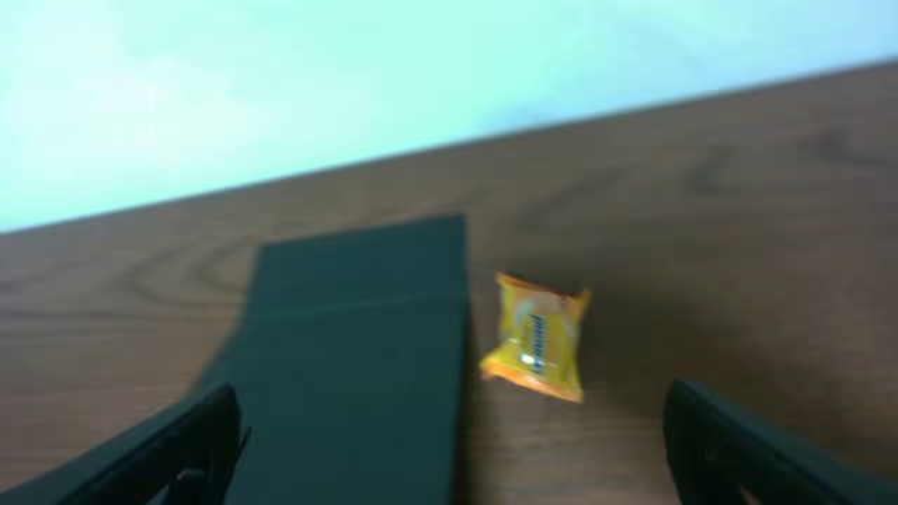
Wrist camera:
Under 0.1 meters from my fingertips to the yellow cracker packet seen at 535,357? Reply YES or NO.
NO.

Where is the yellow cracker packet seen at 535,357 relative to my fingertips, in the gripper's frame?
Right by 0.056 meters, down by 0.108 meters and forward by 0.161 meters.

